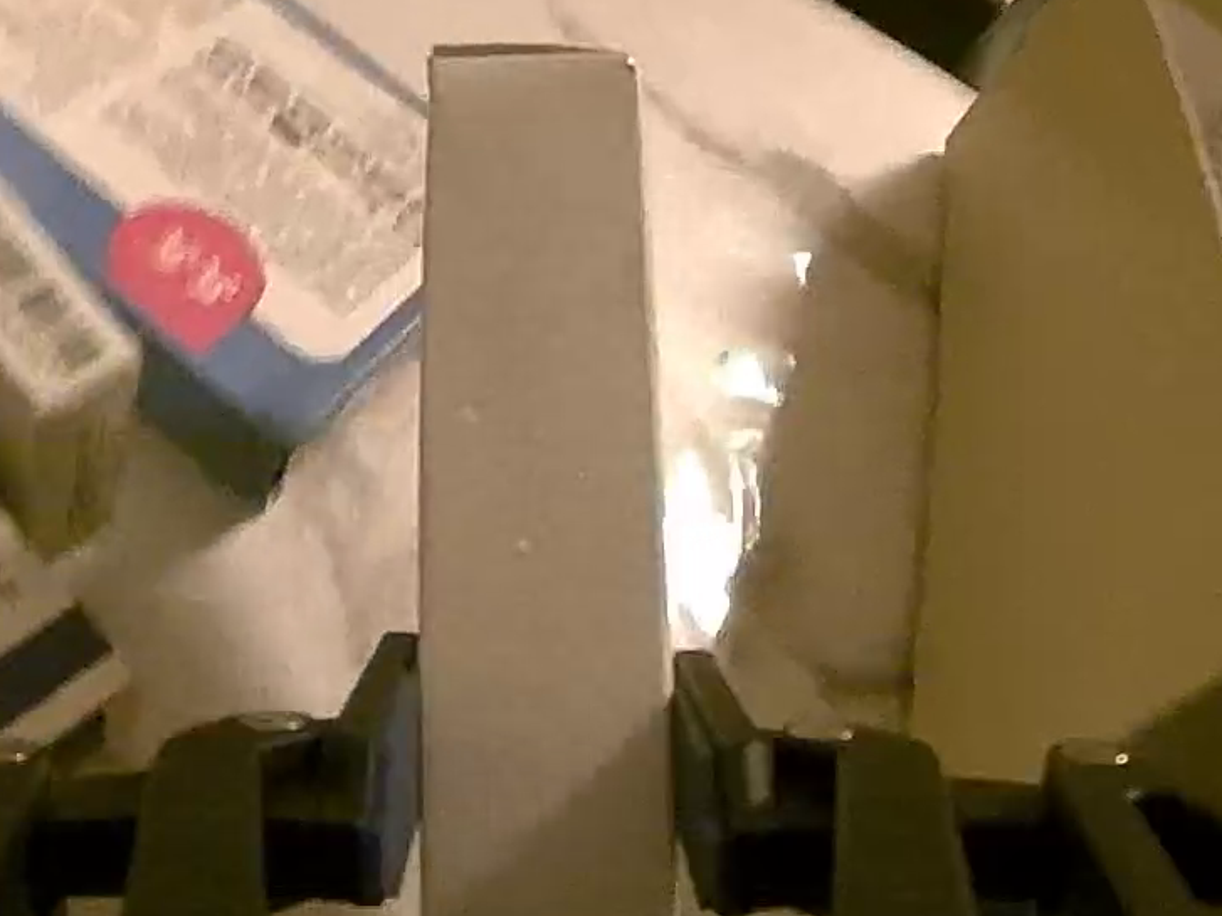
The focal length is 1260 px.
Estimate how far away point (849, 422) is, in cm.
32.9
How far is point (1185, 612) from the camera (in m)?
0.19
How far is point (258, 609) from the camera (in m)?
0.23
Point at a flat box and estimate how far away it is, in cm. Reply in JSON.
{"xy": [190, 178], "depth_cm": 25.3}
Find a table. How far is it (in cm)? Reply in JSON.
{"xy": [752, 74], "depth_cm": 42.2}
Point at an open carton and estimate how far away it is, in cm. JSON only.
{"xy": [1064, 415], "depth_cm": 26.3}
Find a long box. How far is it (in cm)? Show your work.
Position in the image: (531, 415)
Opposite edges: (421, 530), (664, 530)
Span in the image = 664 - 421 = 243 px
Actual span ~ 2.6 cm
Depth = focal length * actual span / span in the image = 1260 * 2.6 / 243 = 13.5 cm
